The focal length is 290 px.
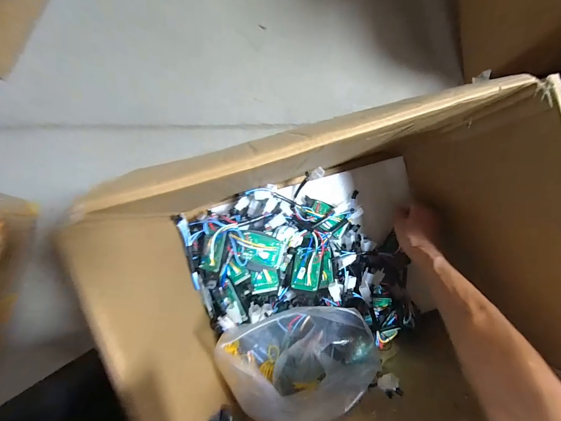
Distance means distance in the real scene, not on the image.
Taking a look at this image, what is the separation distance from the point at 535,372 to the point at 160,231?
0.520m

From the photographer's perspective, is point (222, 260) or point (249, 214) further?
point (249, 214)

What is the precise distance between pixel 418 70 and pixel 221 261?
662 mm

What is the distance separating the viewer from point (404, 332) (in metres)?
0.585

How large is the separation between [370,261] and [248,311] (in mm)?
257

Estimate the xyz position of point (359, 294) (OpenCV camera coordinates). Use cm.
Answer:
(14.8, 15.6, 52.3)

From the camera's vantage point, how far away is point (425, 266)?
451mm

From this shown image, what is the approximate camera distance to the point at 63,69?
2.246 ft

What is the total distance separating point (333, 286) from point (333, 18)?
66.8cm

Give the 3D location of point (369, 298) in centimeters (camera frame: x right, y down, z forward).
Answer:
(16.3, 16.2, 51.5)

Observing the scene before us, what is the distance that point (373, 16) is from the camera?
724 mm

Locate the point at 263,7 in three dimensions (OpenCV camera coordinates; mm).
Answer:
(-38, -509, 750)

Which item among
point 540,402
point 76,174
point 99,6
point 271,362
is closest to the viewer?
point 540,402

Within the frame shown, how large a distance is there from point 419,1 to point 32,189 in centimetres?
104.9

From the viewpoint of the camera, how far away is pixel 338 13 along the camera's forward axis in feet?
2.426

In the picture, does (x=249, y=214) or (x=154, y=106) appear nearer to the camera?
(x=249, y=214)

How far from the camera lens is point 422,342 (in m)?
0.569

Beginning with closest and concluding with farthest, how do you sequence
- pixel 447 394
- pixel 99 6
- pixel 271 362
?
pixel 447 394 < pixel 271 362 < pixel 99 6

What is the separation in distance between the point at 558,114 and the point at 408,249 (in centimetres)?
27.2

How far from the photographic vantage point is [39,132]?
0.737 meters

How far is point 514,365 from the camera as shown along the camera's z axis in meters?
0.283

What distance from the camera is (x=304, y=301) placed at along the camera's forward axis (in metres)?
0.536

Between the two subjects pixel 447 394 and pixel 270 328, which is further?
pixel 270 328
